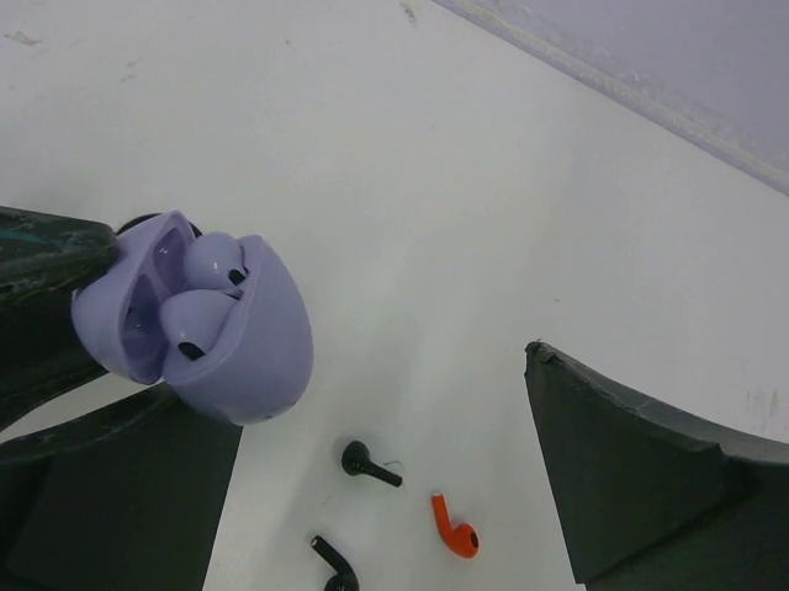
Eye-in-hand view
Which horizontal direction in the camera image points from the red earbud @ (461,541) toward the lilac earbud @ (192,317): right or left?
left
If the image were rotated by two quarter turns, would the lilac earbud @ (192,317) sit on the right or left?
right
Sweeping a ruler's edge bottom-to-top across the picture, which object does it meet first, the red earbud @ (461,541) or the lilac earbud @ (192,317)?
the red earbud
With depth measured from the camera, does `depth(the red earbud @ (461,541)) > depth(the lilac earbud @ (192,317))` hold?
yes
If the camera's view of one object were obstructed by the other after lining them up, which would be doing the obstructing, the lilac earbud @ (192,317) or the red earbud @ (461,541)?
the lilac earbud
